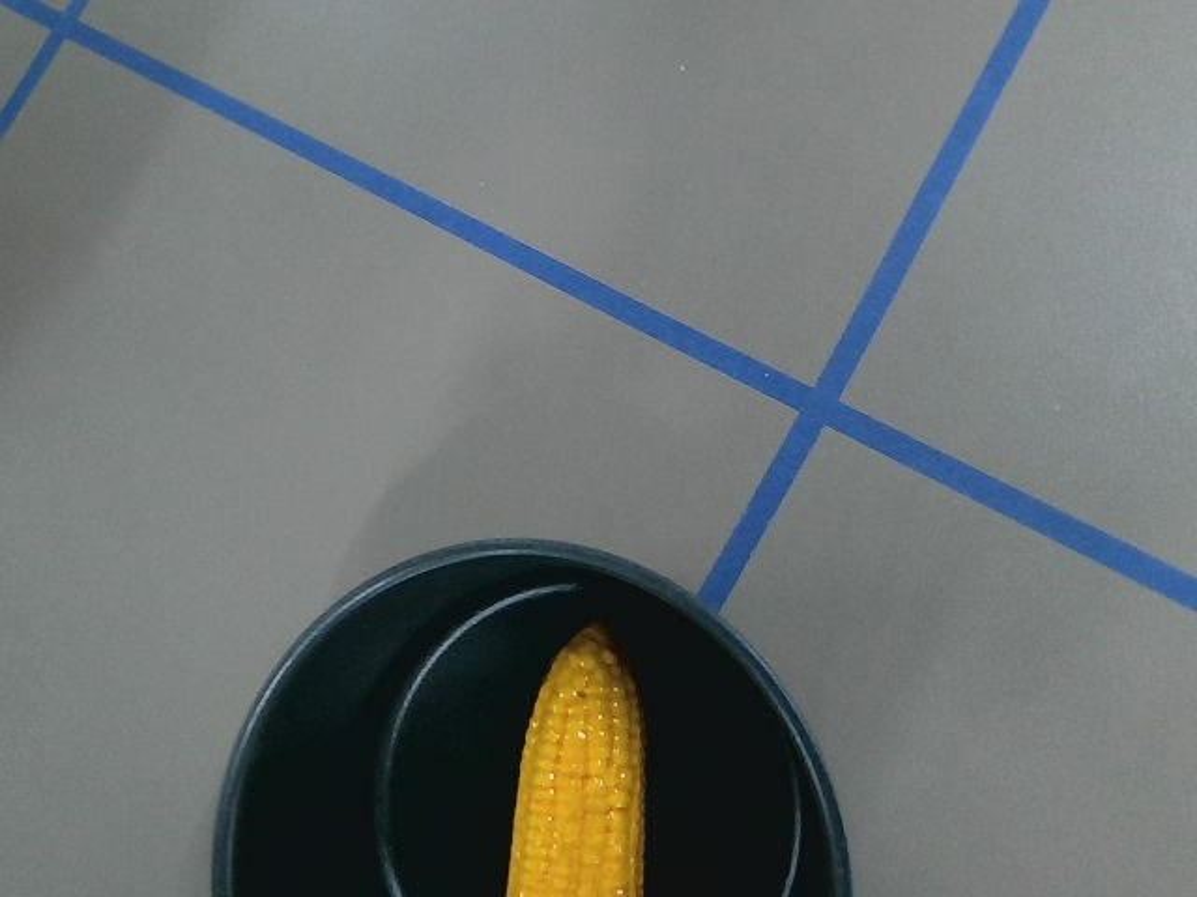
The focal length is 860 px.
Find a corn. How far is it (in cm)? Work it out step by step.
Location: (576, 787)
Endpoints: (522, 759), (642, 763)
Apparent size = √((642 − 522)² + (763 − 759)²) = 120 px
True size ≈ 3.8 cm
Distance from the camera = focal length × true size / apparent size = 860 × 3.8 / 120 = 27.2 cm
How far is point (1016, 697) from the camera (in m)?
0.29
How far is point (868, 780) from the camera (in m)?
0.29
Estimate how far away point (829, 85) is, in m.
0.33
